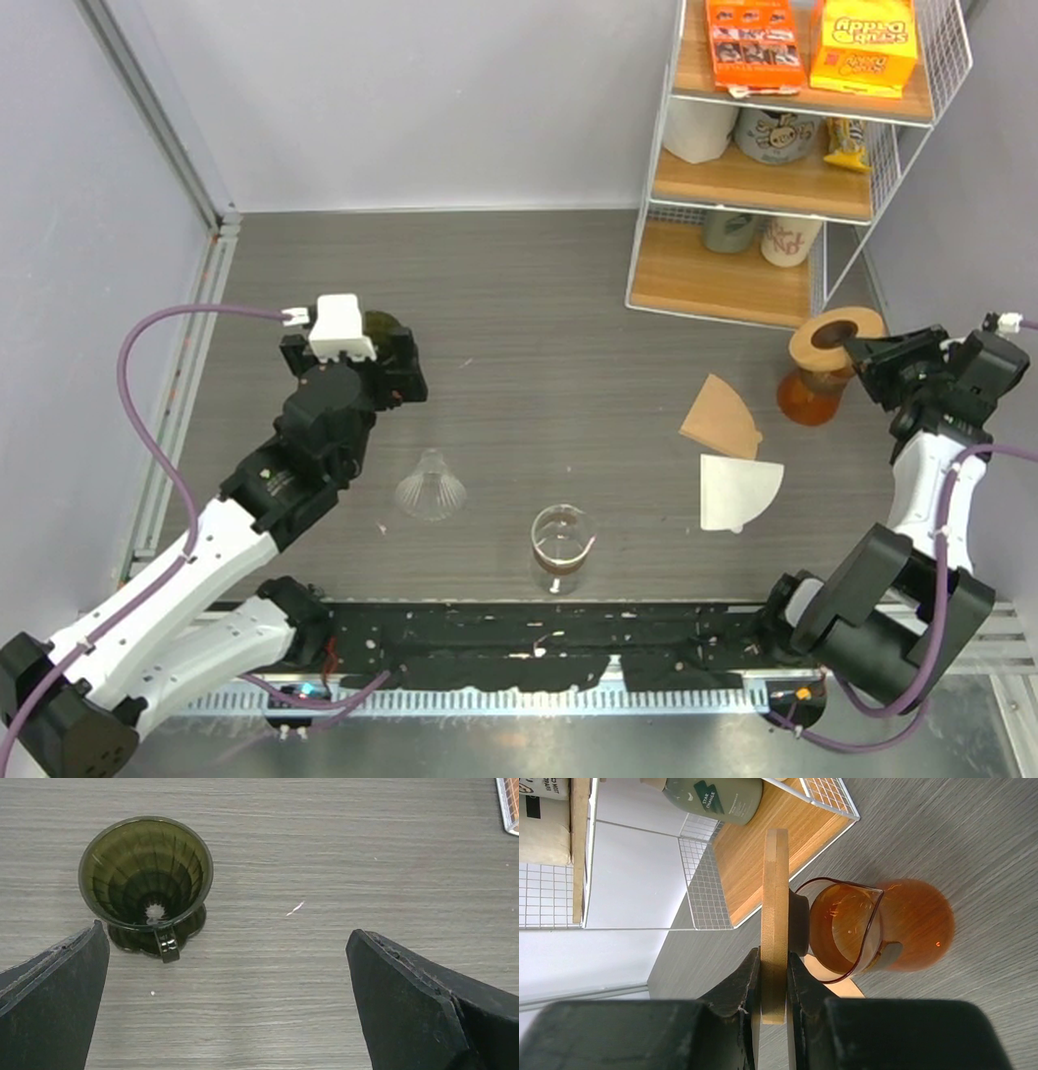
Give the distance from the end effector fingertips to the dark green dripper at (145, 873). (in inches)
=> 10.1
